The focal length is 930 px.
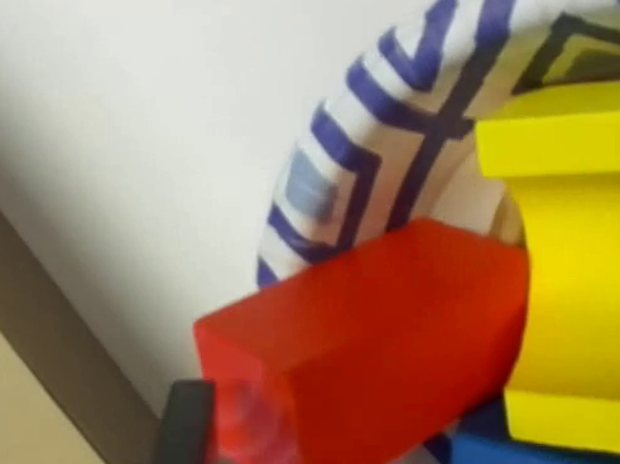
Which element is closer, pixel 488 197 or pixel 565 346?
pixel 565 346

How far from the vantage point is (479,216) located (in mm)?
207

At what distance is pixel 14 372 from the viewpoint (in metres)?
0.224

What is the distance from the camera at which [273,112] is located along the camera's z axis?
9.35 inches

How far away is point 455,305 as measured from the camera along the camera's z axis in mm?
177

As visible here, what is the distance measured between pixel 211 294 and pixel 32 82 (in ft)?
0.277

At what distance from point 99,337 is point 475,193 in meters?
0.142

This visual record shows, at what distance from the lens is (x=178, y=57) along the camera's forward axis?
0.248 meters

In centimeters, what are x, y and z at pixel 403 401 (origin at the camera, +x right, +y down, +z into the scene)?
(1.8, 3.3, 17.6)

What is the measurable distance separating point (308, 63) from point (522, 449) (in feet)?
0.347

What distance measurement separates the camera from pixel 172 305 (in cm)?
27.3

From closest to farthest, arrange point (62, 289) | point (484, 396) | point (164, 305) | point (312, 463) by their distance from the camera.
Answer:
point (312, 463) → point (484, 396) → point (164, 305) → point (62, 289)

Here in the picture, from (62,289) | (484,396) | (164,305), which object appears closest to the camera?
(484,396)

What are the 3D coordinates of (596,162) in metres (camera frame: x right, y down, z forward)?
(0.048, -0.011, 0.158)

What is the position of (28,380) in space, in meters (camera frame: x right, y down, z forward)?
(-0.069, 0.036, 0.222)

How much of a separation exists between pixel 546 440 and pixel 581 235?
0.040m

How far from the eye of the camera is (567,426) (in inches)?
6.77

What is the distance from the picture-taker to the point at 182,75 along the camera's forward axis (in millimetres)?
249

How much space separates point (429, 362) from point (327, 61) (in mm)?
84

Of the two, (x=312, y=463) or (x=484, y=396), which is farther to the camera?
(x=484, y=396)

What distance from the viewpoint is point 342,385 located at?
16.6 cm

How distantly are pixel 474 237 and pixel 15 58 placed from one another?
0.517 feet

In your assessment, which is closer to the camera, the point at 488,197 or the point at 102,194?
the point at 488,197
